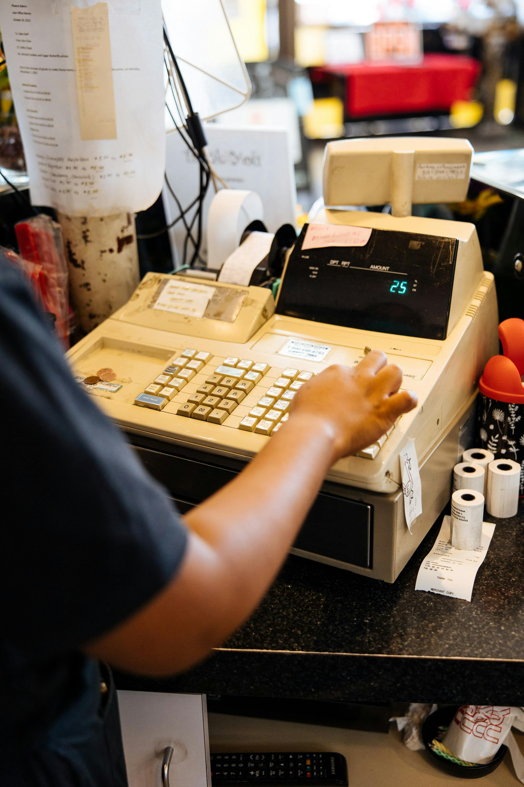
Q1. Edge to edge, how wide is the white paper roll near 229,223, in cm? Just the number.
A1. 4.0

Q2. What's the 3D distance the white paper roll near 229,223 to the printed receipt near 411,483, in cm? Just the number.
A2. 36.9

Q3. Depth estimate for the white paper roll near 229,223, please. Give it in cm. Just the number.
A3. 100.9

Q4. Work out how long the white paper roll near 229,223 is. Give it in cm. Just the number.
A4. 8.8

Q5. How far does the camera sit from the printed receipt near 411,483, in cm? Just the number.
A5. 77.6

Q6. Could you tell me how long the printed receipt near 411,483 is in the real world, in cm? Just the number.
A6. 7.1

